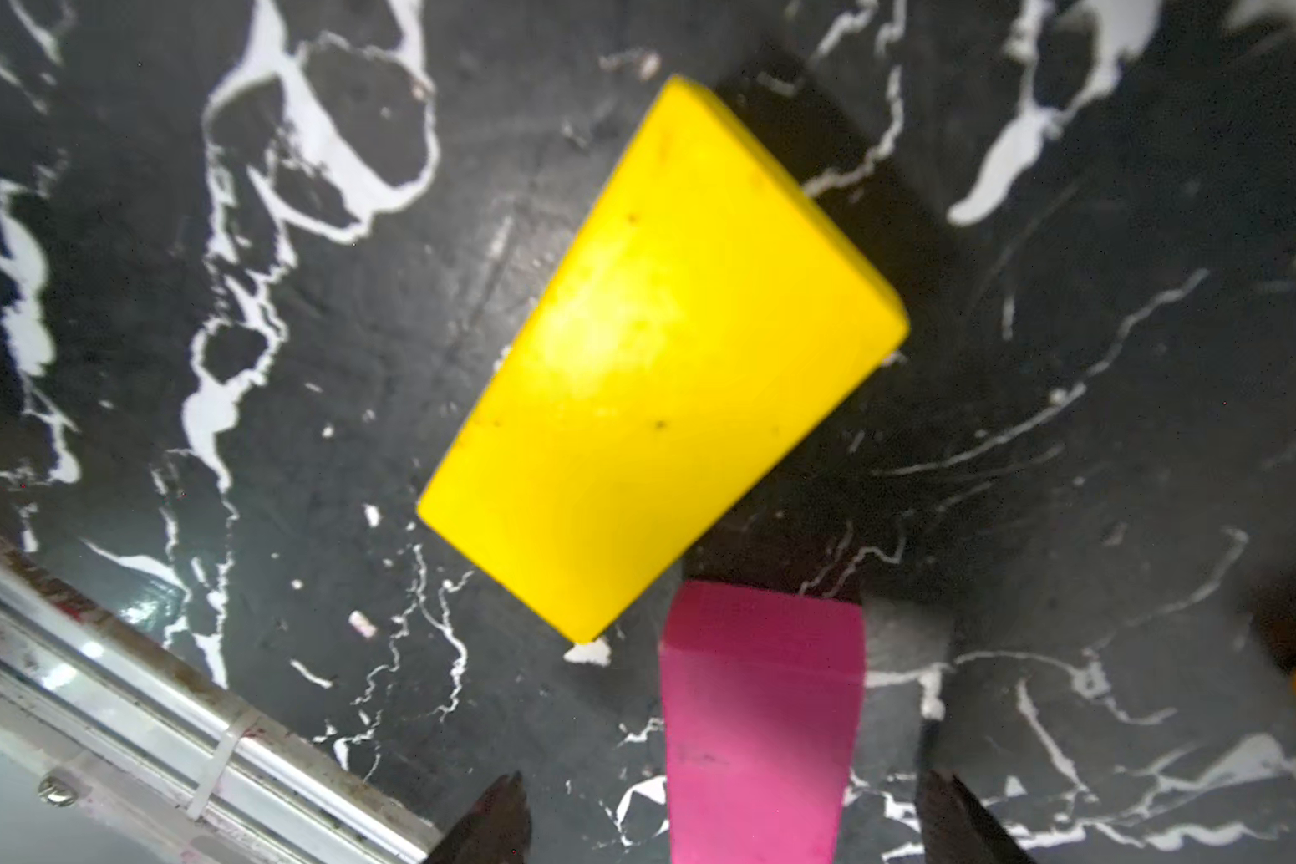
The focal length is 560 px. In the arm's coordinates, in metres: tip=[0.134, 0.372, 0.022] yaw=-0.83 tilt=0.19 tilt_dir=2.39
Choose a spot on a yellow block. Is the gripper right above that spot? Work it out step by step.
Yellow block: at (710, 322)
Where the gripper would land: (732, 802)
Error right in the image: about -0.001 m
Error up in the image: about 0.076 m
Image right, in the arm's axes = (cos(yaw), sin(yaw)) = (cos(-0.83), sin(-0.83)) = (0.675, -0.738)
Image up, in the arm's axes = (-sin(yaw), cos(yaw)) = (0.738, 0.675)
Move = error right * image right + error up * image up = -0.001 * (0.675, -0.738) + 0.076 * (0.738, 0.675) = (0.055, 0.052) m
Target = tip + move = (0.134, 0.372) + (0.055, 0.052) = (0.189, 0.424) m
Distance to move = sqrt(0.055^2 + 0.052^2) = 0.076 m
Lined up (within 0.02 m)? 0.076 >= 0.02, so no
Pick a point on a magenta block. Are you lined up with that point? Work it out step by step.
Magenta block: at (760, 657)
Where the gripper would land: (732, 802)
Error right in the image: about 0.005 m
Error up in the image: about 0.033 m
Image right, in the arm's axes = (cos(yaw), sin(yaw)) = (cos(-0.83), sin(-0.83)) = (0.675, -0.738)
Image up, in the arm's axes = (-sin(yaw), cos(yaw)) = (0.738, 0.675)
Move = error right * image right + error up * image up = 0.005 * (0.675, -0.738) + 0.033 * (0.738, 0.675) = (0.028, 0.019) m
Target = tip + move = (0.134, 0.372) + (0.028, 0.019) = (0.162, 0.391) m
Distance to move = sqrt(0.028^2 + 0.019^2) = 0.034 m
Lined up (within 0.02 m)? 0.034 >= 0.02, so no
